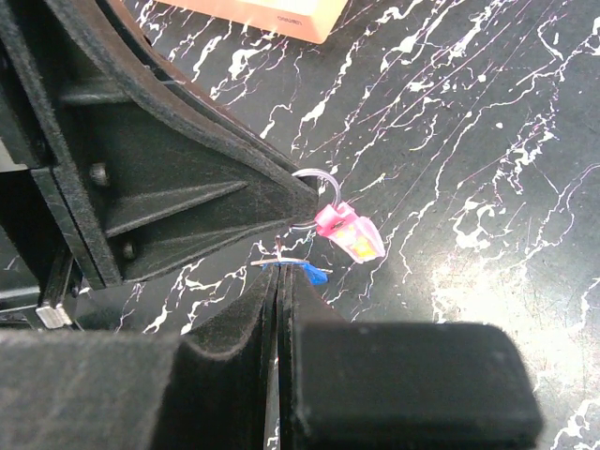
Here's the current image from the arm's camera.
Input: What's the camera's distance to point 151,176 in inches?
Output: 4.6
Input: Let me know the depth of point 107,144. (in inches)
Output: 4.2
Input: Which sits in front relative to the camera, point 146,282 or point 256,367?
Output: point 256,367
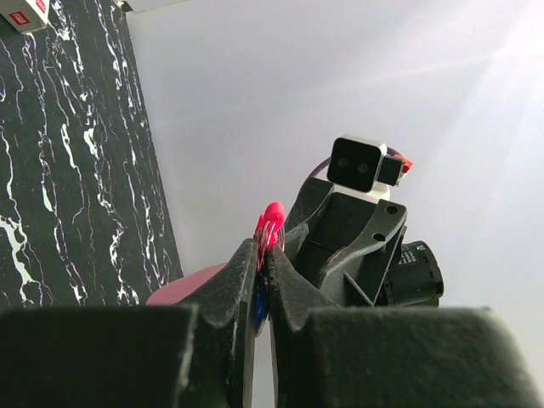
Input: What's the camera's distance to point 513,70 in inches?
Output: 26.2
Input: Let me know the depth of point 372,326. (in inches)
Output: 1.3
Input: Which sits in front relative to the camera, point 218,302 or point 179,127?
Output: point 218,302
